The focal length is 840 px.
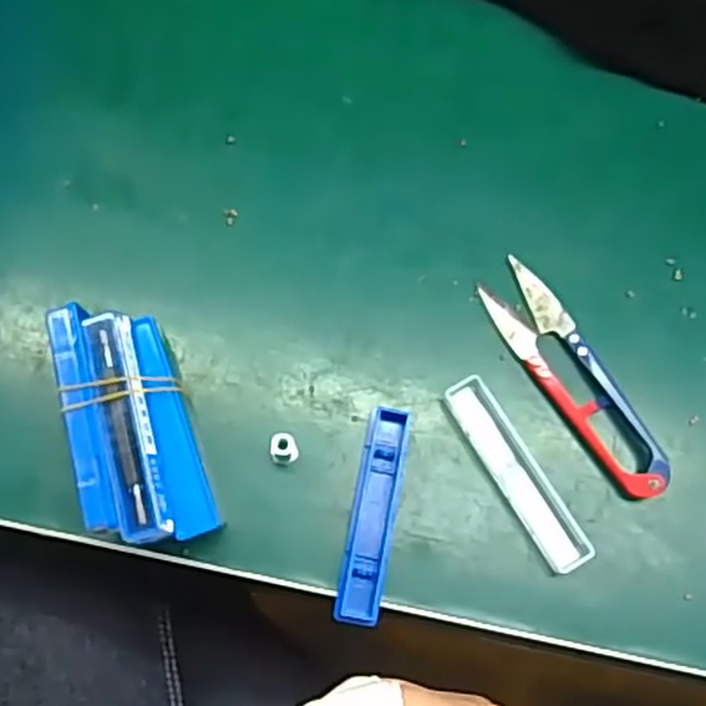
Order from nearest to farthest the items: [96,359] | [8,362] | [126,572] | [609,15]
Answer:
[96,359] → [8,362] → [609,15] → [126,572]

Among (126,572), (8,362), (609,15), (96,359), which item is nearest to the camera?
(96,359)

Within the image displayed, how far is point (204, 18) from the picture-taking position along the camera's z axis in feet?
1.402

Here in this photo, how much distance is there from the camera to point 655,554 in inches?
13.99

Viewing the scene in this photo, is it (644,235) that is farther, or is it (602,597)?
(644,235)

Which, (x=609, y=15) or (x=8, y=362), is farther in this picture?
(x=609, y=15)

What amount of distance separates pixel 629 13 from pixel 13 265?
0.305m

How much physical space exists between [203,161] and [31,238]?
3.38 inches

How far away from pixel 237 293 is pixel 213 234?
3.1 centimetres

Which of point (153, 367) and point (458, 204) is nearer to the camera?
point (153, 367)

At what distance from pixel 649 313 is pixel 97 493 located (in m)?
0.254

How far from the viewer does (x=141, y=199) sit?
0.397m

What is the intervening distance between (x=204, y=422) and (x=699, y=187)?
0.849 feet

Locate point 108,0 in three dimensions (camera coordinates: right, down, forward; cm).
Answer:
(-11.9, -17.1, 42.8)

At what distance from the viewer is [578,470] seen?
0.366 metres

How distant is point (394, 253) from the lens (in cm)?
39.4

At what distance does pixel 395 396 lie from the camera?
0.371 m

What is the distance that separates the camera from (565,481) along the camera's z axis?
0.363 meters

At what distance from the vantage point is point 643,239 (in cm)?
40.1

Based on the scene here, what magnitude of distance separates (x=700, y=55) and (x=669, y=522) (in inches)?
8.77

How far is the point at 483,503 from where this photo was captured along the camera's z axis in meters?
0.359

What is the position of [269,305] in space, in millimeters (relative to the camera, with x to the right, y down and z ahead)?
(-38, -21, 384)

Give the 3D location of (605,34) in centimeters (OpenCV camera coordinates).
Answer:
(11.9, -14.9, 41.1)
